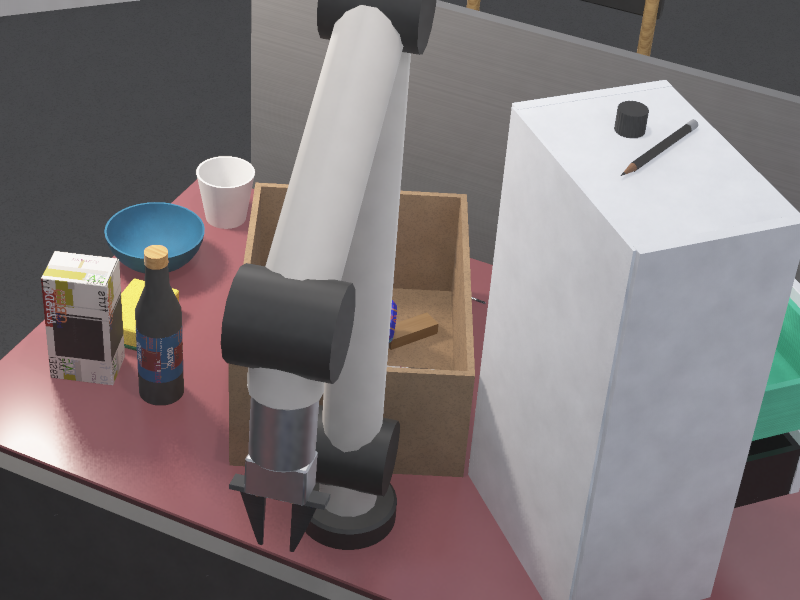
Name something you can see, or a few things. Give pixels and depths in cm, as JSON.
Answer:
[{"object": "box", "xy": [83, 317], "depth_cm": 206.0}, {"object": "bowl", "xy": [154, 230], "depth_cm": 238.6}]

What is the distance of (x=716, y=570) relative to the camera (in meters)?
1.859

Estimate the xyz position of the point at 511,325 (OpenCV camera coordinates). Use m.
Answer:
(0.128, 0.029, 1.809)

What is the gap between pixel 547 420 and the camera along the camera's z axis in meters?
1.761

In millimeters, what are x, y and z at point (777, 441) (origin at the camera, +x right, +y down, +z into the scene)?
(443, 166, 1850)

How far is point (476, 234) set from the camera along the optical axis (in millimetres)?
2606

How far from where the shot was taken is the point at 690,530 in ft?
5.879

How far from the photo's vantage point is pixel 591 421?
1.654m

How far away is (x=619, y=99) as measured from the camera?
1.727m

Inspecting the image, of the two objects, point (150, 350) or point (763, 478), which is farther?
point (150, 350)

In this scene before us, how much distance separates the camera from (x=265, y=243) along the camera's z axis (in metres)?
2.285

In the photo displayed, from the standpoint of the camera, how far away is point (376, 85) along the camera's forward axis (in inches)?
58.25

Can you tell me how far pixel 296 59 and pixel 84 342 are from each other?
2.315 feet

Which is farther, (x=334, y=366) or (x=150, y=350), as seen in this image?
(x=150, y=350)

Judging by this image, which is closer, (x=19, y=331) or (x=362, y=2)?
(x=362, y=2)

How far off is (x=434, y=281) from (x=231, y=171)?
0.378 meters

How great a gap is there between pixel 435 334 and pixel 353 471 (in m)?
0.444

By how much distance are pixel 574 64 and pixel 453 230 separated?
1.059 feet
